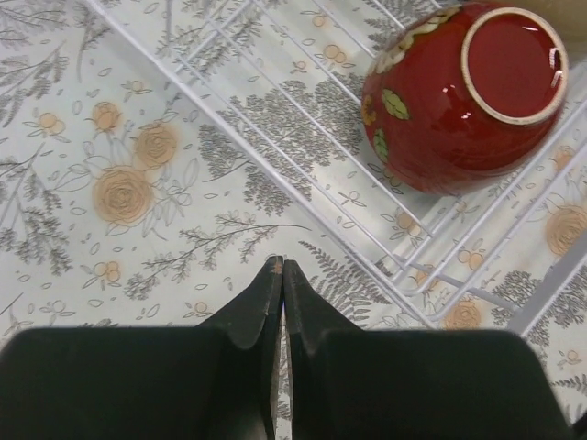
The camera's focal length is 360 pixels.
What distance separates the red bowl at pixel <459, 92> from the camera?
174 millimetres
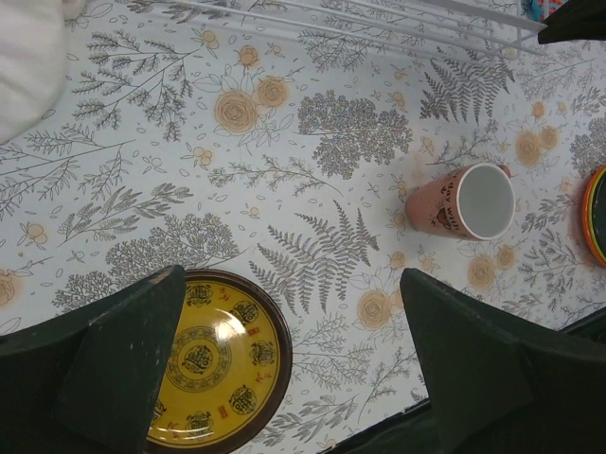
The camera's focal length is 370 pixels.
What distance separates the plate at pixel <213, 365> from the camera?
316 millimetres
